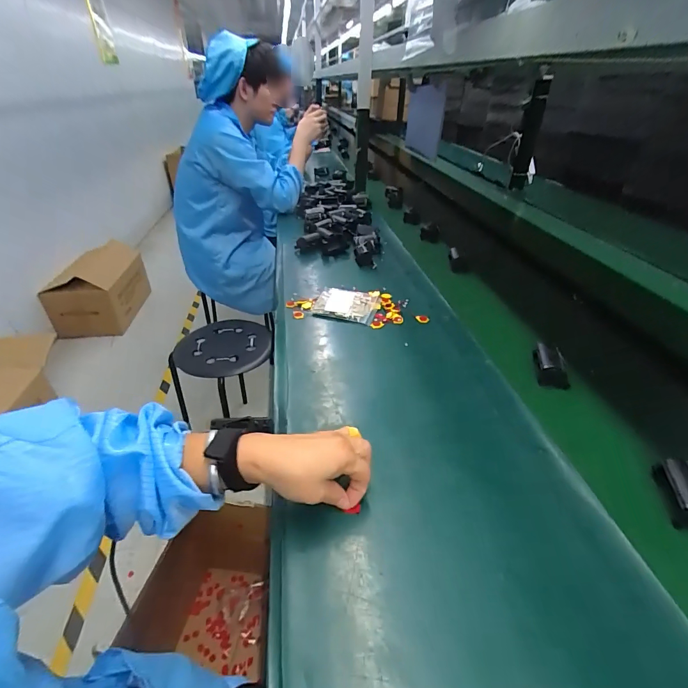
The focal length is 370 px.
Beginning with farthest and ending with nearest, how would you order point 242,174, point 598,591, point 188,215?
point 188,215, point 242,174, point 598,591

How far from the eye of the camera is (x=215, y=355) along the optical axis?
45.72 inches

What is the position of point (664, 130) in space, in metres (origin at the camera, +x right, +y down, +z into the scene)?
(1.122, -0.750, 1.292)

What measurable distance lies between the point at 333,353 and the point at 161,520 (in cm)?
38.0

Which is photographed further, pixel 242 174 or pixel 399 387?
pixel 242 174

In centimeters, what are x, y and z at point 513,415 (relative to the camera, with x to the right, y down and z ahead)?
(23.2, 9.9, 50.5)

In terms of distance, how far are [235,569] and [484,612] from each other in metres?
0.906

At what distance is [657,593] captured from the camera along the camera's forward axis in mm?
328

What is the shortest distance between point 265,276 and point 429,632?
142.0cm

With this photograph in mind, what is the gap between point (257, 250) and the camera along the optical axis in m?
1.545

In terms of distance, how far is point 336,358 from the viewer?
64.3 centimetres

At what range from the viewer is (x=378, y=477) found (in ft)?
1.462

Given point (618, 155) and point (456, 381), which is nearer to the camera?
point (456, 381)

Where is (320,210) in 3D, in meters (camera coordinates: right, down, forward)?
(-0.079, -0.450, 1.245)

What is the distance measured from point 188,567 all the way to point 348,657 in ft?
2.948

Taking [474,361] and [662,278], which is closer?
[474,361]

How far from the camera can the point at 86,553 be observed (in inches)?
10.47

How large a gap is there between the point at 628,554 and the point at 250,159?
4.717 ft

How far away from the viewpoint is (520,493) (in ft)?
1.342

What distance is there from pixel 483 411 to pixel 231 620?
2.846 ft

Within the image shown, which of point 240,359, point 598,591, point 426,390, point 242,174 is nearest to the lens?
point 598,591

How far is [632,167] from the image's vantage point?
1.460 metres

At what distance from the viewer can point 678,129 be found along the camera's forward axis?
1254 millimetres
